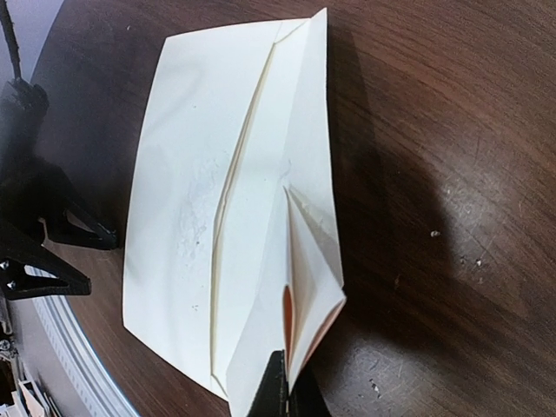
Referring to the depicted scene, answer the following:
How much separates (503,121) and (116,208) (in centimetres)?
24.2

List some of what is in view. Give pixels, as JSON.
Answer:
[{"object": "folded letter", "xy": [313, 278]}]

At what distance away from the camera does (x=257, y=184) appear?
5.50 inches

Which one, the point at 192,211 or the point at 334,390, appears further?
the point at 192,211

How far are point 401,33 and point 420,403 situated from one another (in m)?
0.17

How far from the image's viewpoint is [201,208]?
15.6 cm

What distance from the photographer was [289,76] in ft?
0.43

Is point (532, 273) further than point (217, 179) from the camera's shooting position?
No

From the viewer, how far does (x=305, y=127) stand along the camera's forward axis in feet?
0.42

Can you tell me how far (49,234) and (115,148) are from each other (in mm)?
95

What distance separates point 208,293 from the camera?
155mm

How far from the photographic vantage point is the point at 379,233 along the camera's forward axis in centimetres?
11.5

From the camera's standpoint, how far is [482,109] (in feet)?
0.31

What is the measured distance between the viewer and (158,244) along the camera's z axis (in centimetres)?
17.4

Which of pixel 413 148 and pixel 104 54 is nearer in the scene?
pixel 413 148

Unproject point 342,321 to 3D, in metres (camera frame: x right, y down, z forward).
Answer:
(0.027, 0.050, 0.122)

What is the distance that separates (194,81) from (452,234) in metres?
0.16

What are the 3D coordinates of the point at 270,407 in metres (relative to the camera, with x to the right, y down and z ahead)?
(-0.003, 0.048, 0.060)
